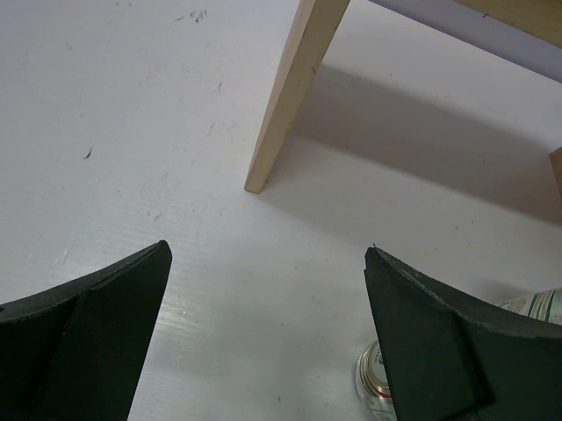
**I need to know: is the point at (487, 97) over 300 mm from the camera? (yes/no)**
Yes.

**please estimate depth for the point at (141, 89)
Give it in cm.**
Around 31.8 cm.

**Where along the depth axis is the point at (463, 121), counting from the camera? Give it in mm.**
Around 433 mm.

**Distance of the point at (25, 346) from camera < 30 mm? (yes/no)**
No.

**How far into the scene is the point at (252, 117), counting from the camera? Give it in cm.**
Around 34.1 cm.

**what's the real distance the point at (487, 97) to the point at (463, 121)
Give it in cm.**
Around 8.0 cm.

